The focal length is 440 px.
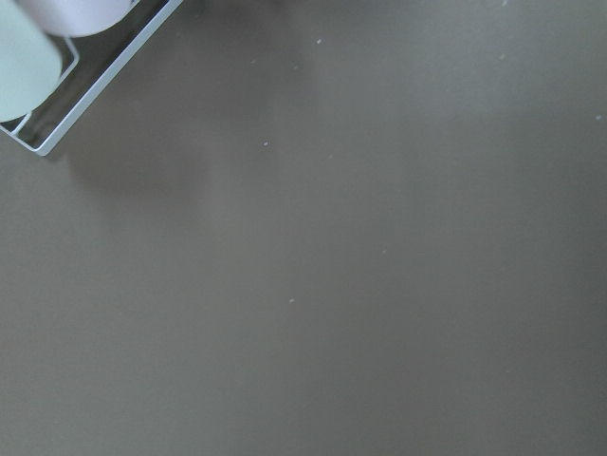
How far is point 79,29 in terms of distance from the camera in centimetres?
29.8

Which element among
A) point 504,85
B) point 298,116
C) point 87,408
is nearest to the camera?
point 87,408

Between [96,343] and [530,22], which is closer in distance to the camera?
[96,343]

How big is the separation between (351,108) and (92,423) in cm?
34.4

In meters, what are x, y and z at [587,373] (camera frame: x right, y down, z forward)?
(0.257, 0.130, 0.398)

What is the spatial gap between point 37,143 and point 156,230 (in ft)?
0.403

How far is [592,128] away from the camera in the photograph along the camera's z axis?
43.4 centimetres

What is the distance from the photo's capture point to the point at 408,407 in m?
0.377

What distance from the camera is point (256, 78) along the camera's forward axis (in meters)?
0.402

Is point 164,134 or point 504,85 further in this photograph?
point 504,85

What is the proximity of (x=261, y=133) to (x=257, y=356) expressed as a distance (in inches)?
7.64

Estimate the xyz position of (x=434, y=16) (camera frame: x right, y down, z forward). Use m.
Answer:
(0.128, -0.209, 0.431)

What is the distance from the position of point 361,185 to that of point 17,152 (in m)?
0.296

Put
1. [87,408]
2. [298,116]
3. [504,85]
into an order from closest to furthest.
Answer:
[87,408]
[298,116]
[504,85]

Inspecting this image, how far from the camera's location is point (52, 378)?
1.144 ft

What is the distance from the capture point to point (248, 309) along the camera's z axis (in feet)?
1.224

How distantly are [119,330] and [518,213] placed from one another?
1.205ft

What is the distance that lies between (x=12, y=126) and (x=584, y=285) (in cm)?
52.4

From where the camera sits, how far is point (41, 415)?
34.4 centimetres

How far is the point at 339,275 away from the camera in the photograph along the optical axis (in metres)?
0.386

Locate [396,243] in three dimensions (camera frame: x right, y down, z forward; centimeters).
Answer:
(8.3, 1.2, 39.5)

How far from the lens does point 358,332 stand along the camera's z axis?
1.249 ft

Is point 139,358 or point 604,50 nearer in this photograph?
point 139,358
